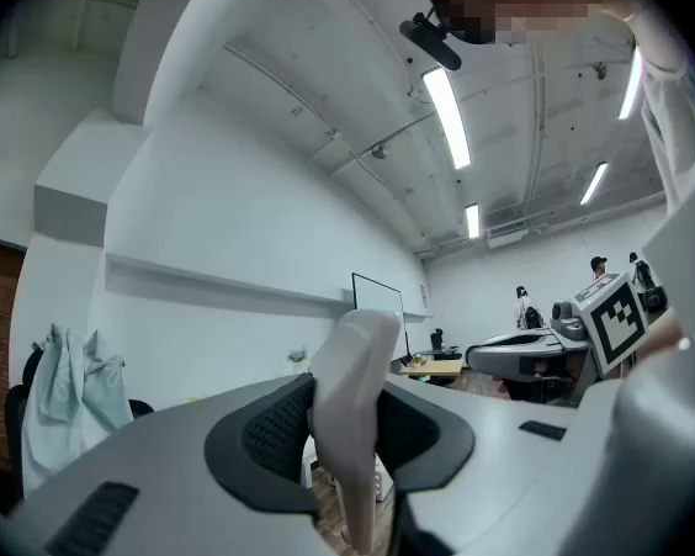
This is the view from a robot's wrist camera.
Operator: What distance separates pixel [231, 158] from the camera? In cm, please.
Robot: 109.1 centimetres
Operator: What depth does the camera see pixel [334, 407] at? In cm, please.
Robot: 8.5 centimetres
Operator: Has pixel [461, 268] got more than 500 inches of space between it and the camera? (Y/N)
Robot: N
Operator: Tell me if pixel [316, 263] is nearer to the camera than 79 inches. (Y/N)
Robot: Y
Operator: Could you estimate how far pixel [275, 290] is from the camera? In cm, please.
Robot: 122.7 centimetres
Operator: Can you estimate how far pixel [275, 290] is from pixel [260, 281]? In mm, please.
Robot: 146 millimetres
